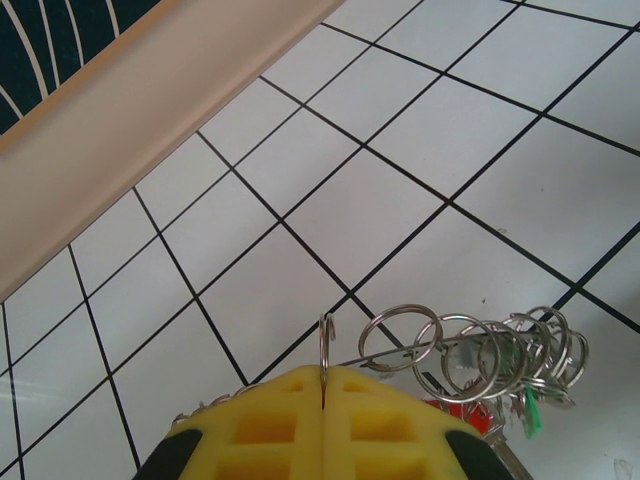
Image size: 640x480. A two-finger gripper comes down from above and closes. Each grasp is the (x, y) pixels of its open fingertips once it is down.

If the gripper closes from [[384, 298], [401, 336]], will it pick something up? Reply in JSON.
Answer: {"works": true}

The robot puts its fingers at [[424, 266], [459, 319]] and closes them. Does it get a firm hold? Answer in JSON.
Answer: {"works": false, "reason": "misses"}

